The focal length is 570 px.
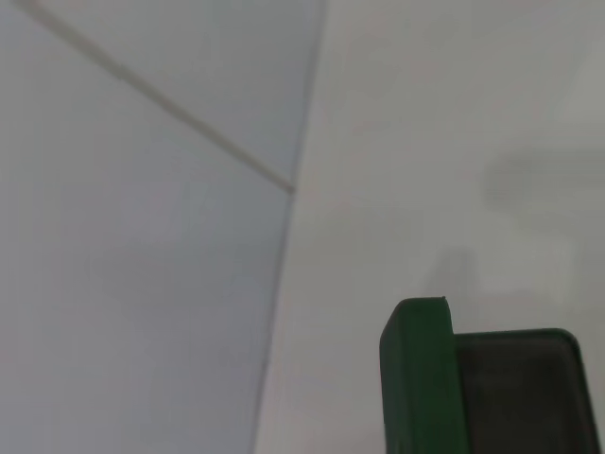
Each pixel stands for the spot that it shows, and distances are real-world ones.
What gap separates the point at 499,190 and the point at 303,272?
16.3 centimetres

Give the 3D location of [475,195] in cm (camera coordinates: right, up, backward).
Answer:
(12.0, 2.3, -38.6)

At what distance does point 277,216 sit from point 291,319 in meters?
0.087

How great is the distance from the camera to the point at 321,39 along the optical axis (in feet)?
1.822

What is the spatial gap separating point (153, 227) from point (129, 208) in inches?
0.85

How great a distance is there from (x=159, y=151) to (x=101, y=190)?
5.4 centimetres

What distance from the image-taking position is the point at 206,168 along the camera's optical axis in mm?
423

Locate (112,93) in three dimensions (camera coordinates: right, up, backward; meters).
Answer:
(-0.117, 0.087, -0.367)

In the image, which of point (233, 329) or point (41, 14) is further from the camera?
point (233, 329)

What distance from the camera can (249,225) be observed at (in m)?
0.450

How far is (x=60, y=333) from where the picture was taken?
0.323 metres

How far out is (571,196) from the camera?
346 mm

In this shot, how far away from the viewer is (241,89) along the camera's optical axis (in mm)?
461

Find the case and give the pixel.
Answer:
[487, 389]

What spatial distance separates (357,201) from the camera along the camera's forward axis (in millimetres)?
451

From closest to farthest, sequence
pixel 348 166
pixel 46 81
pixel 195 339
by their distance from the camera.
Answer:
pixel 46 81
pixel 195 339
pixel 348 166

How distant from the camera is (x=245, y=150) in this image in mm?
457

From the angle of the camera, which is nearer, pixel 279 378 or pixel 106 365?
pixel 106 365
